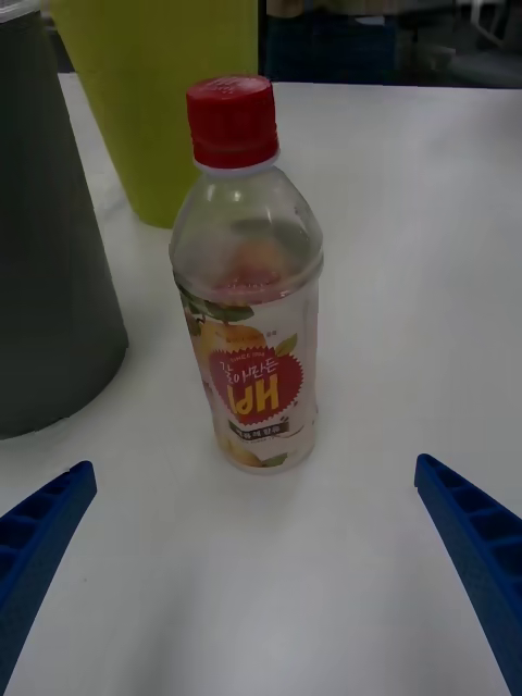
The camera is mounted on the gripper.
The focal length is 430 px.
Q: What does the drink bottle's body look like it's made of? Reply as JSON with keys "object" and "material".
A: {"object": "drink bottle", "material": "clear plastic"}
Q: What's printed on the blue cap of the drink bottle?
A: The bottle's cap is red, not blue.
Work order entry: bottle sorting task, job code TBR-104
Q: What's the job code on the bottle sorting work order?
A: The job code is TBR-104.
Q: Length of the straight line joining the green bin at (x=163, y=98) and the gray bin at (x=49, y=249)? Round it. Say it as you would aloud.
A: nine inches
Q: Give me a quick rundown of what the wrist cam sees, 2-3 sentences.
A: A plastic drink bottle stands on a white surface, with a dark gray container on the left and a yellow-green one behind it. Blue gripper fingers come in from both lower edges. The background beyond the table is dark and cluttered.
